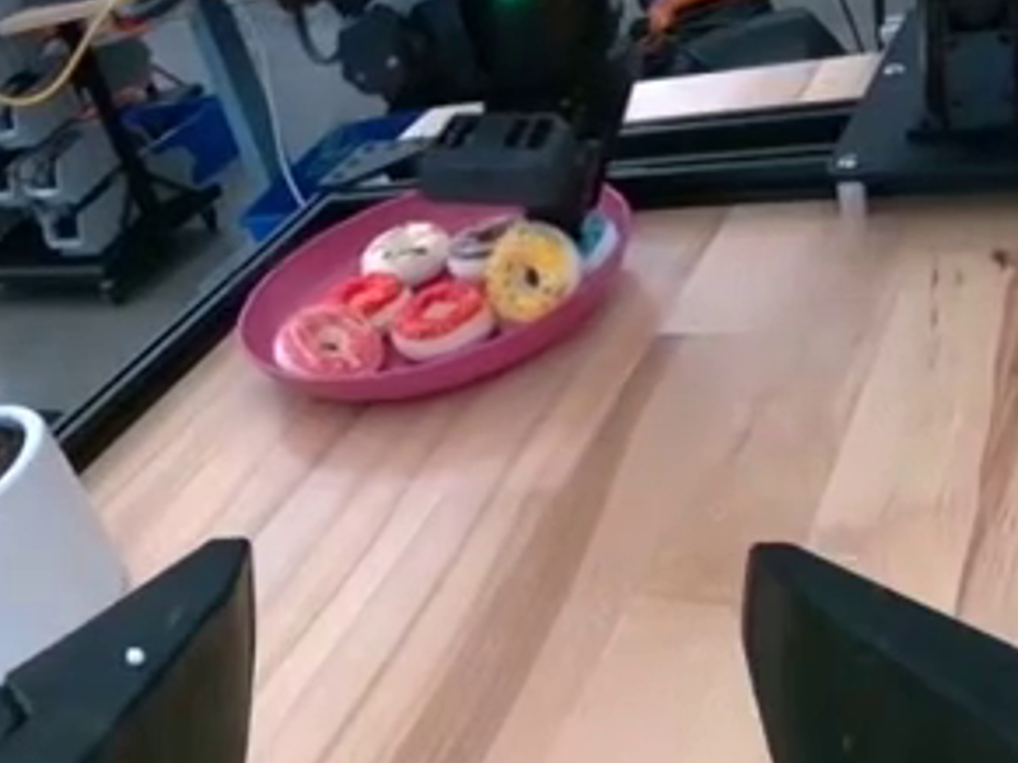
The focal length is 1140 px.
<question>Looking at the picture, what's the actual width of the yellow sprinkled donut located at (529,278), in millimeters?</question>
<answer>45 mm</answer>
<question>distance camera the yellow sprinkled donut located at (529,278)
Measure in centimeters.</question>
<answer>About 51.6 cm from the camera.</answer>
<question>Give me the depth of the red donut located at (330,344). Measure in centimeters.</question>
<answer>Roughly 52.9 cm.</answer>
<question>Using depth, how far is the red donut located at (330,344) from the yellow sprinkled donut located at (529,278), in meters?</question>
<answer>~0.097 m</answer>
